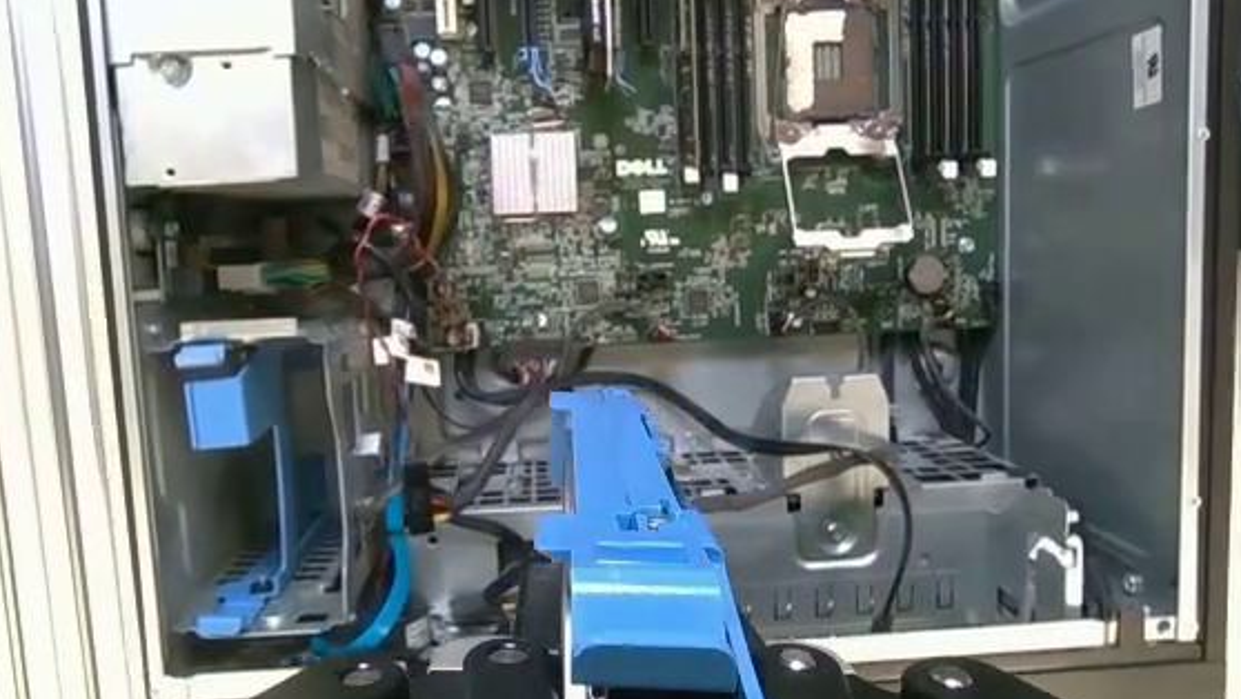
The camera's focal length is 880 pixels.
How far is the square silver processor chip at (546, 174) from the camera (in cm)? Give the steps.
Actual size ≈ 4.4 cm
Opposite edges: (492, 174), (577, 174)
Apparent size = 577 - 492 = 85 px
Depth = focal length · actual size / apparent size = 880 · 4.4 / 85 = 45.6 cm
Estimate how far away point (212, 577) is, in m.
0.385
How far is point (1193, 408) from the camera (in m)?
0.339
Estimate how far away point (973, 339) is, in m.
0.503
